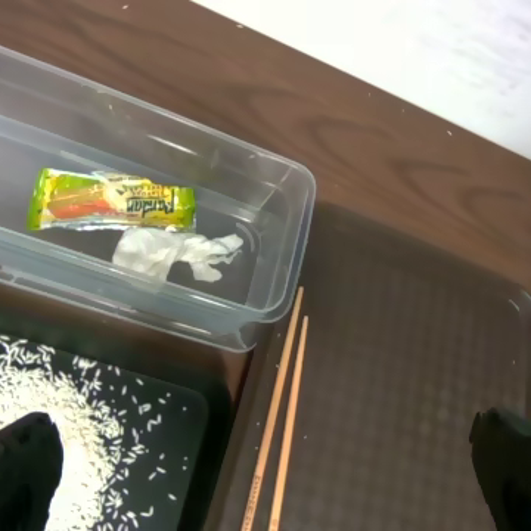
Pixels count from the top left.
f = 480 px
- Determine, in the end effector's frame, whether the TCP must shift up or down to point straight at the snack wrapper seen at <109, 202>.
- down
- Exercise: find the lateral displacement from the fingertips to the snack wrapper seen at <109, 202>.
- left 132 millimetres
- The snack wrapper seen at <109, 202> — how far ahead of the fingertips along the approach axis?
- 322 millimetres
